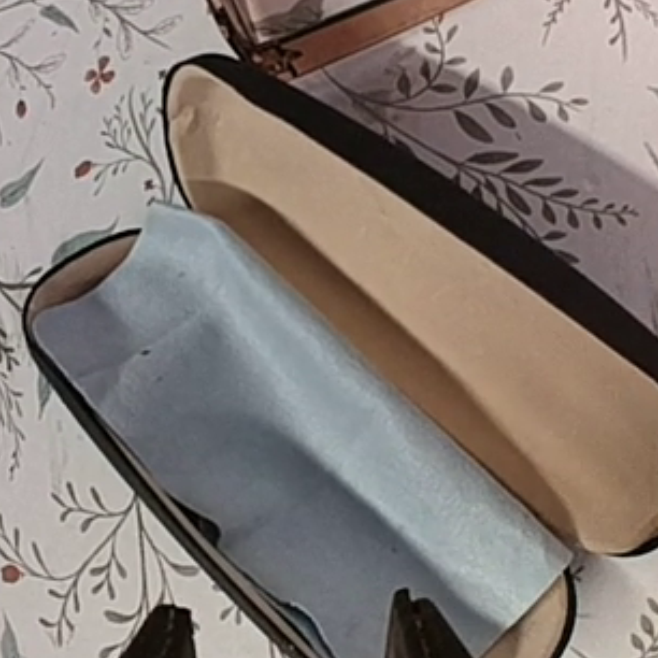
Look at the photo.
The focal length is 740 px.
[request] Verify: width of the pale blue cloth seen at <342, 499> > 0.093 m? Format: JSON
[reply] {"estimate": false}
[request] Which one is more in the foreground, the pale blue cloth seen at <342, 499> or the case seen at <570, 403>? Format: JSON
[reply] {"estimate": "case"}
[request] Next, the distance between the pale blue cloth seen at <342, 499> and the case seen at <570, 403>. I need it in meters. Format: JSON
[reply] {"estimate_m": 0.061}
